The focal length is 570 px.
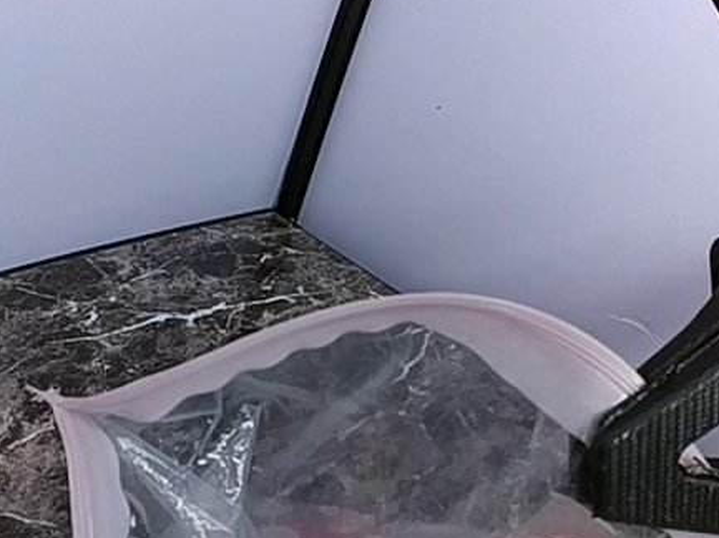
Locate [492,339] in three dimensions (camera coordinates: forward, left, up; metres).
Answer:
(0.092, -0.022, -0.011)

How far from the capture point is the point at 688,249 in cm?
58.9

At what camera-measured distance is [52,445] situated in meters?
0.357

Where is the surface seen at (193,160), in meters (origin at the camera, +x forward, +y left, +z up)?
(0.694, 0.209, 0.140)

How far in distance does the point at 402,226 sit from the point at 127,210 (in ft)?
1.237

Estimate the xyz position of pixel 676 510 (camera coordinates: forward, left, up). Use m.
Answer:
(0.079, -0.053, -0.039)

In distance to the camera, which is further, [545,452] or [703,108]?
[703,108]

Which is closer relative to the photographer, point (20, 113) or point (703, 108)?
point (20, 113)

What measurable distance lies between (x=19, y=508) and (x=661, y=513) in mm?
372

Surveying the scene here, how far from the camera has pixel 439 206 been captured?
76.9 cm

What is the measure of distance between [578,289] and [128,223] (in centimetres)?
56.1

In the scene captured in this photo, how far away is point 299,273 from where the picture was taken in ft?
2.286

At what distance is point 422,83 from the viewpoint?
0.743m

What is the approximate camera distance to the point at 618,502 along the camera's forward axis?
0.079 metres

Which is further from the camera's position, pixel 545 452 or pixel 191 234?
pixel 191 234

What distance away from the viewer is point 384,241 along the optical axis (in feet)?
2.727

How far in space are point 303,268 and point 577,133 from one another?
37.6 centimetres

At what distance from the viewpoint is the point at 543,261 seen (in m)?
0.699

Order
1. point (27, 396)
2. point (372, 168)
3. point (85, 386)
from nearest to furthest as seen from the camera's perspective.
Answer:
1. point (27, 396)
2. point (85, 386)
3. point (372, 168)

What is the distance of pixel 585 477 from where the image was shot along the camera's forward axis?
8.4 cm

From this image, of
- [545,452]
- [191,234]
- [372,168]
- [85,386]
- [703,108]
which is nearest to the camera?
[545,452]

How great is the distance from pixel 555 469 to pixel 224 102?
67.9 centimetres
